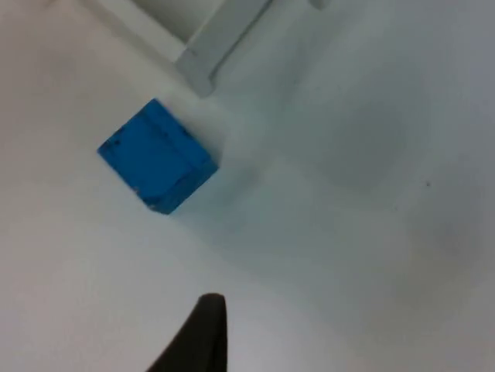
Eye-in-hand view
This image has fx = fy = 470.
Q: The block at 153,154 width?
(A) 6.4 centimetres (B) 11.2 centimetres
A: (A)
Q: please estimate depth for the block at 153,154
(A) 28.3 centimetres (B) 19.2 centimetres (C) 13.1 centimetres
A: (A)
